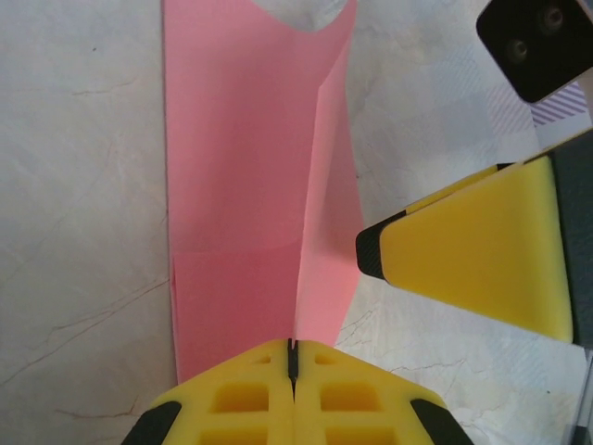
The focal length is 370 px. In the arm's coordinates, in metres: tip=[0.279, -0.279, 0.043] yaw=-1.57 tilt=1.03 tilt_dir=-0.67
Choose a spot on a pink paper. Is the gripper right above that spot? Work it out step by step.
Pink paper: pixel (266, 222)
Spot straight below the gripper: (236, 357)
Gap right in the image ≈ 0.011 m
Gap up in the image ≈ 0.044 m
Image right, in the arm's axes = (cos(yaw), sin(yaw)) = (cos(-1.57), sin(-1.57)) = (0.001, -1.000)
Image up, in the arm's axes = (-sin(yaw), cos(yaw)) = (1.000, 0.001)
Move = gap right × image right + gap up × image up = 0.011 × (0.001, -1.000) + 0.044 × (1.000, 0.001) = (0.044, -0.011) m
Goal = tip + move = (0.279, -0.279) + (0.044, -0.011) = (0.323, -0.290) m
Distance to move = √(0.044² + (-0.011)²) = 0.045 m
Lined up (within 0.02 m)? 0.045 ≥ 0.02, so no
